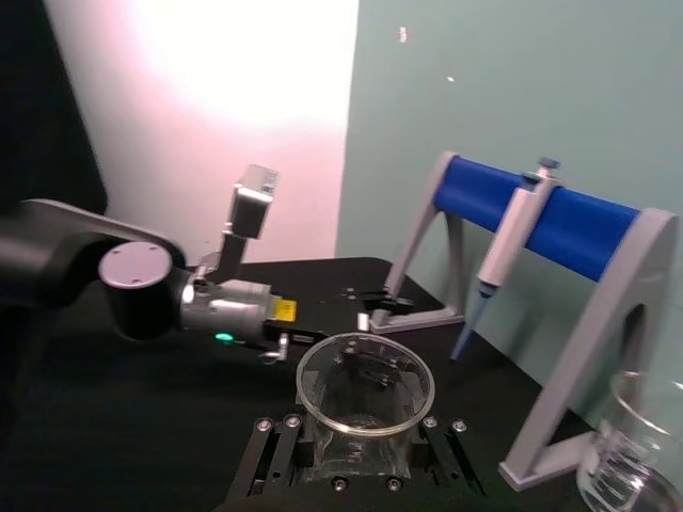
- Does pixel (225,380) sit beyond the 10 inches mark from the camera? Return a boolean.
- True
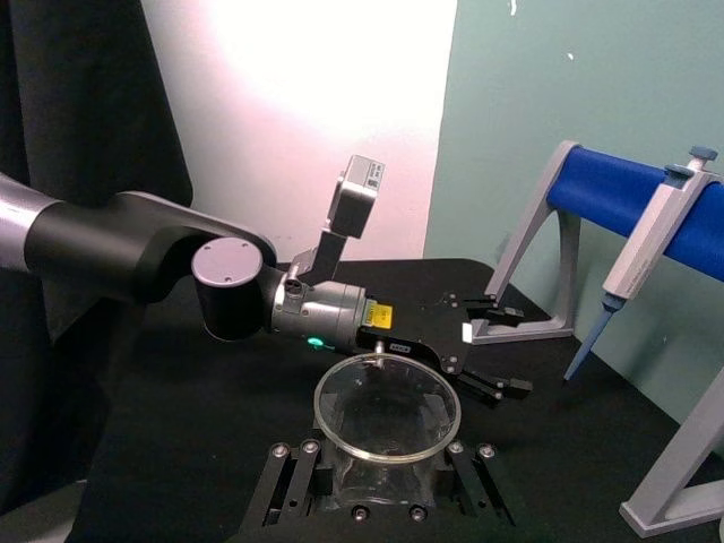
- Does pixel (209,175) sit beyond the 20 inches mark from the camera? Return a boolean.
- True
